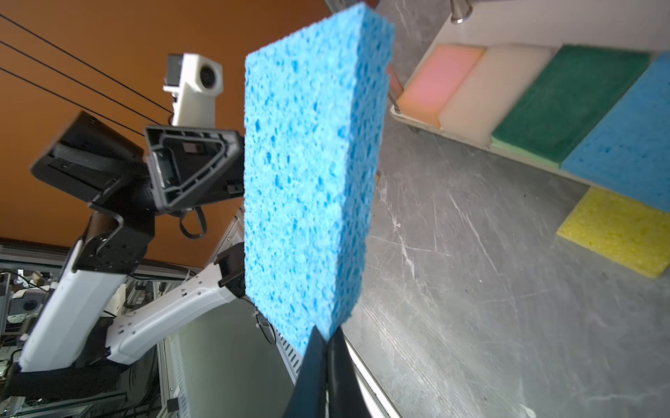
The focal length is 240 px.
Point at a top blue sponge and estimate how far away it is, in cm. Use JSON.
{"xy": [317, 79], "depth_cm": 7.3}
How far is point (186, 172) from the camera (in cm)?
19.8
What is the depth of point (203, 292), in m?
0.396
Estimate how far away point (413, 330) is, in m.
0.341
